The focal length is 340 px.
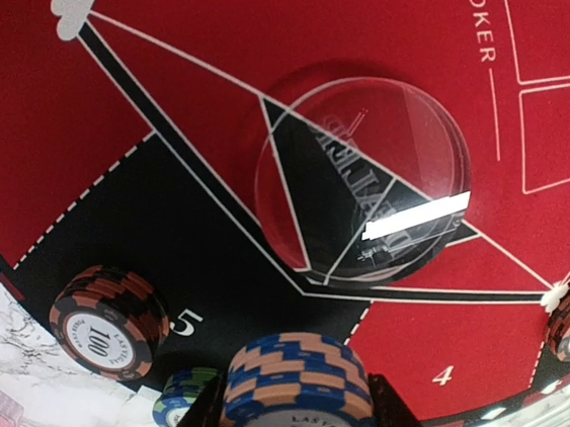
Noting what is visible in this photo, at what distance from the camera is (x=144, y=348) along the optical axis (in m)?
0.099

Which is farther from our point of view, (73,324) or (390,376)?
(390,376)

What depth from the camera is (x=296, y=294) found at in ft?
0.364

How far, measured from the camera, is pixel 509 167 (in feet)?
0.305

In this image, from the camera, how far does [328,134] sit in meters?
0.086

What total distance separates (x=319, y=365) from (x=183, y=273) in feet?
0.182

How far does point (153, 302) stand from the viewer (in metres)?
0.108

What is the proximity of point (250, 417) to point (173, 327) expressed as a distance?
0.059 metres

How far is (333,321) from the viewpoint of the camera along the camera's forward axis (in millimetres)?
116

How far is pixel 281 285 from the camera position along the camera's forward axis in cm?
10.9

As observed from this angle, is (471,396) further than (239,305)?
Yes

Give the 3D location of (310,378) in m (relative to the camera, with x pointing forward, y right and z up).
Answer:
(0.069, 0.005, -0.036)

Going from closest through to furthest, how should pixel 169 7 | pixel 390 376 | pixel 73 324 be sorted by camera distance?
pixel 169 7 < pixel 73 324 < pixel 390 376

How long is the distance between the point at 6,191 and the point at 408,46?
0.455ft

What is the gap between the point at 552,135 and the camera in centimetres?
8.8

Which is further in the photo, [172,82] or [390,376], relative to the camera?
[390,376]

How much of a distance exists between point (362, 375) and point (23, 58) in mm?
136

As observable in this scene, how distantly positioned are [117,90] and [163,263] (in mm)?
56

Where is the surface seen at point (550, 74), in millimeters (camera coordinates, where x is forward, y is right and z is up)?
(80, 84, 45)

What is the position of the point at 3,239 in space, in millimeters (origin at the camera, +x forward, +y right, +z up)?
(103, -110, -10)

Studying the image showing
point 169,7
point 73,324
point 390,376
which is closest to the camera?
point 169,7

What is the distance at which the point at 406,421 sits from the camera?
0.209 ft

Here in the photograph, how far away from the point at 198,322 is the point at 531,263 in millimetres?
128
